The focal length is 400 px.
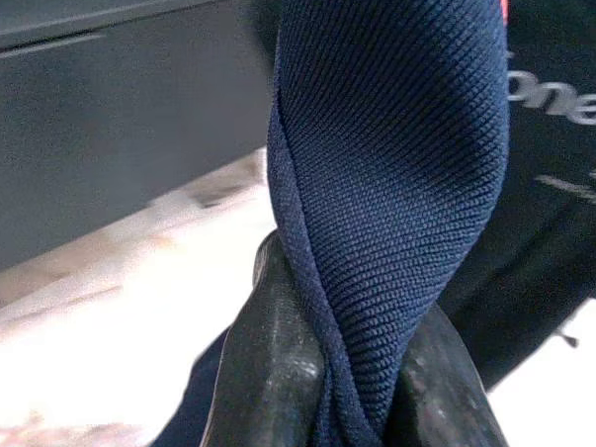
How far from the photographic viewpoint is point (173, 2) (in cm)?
49.9

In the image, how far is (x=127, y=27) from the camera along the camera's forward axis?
0.483 m

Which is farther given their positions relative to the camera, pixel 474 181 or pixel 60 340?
pixel 60 340

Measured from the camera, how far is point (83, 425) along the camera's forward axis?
2.248 ft

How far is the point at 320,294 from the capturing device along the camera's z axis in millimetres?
59

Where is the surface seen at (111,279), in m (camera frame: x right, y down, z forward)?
(-0.402, 0.120, 0.864)

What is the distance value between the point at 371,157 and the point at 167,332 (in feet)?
2.682

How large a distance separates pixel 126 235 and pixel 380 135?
96.5cm

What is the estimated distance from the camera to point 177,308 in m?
0.833

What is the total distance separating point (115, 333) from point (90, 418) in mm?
155

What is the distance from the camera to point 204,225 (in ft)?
3.176

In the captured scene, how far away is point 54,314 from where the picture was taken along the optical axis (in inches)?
31.89

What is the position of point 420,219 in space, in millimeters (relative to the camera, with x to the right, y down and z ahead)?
(19, -1, 60)

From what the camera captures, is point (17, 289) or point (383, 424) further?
point (17, 289)

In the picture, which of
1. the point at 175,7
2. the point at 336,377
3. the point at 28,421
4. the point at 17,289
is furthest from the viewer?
the point at 17,289

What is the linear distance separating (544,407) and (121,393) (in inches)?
32.04

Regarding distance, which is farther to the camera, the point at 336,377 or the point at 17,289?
the point at 17,289

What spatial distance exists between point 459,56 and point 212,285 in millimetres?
857

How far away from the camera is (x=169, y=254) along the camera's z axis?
2.990 feet

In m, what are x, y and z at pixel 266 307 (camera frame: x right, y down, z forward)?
(-0.005, 0.013, 0.061)

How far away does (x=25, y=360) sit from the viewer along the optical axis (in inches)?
29.57

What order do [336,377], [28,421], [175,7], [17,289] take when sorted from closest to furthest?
1. [336,377]
2. [175,7]
3. [28,421]
4. [17,289]
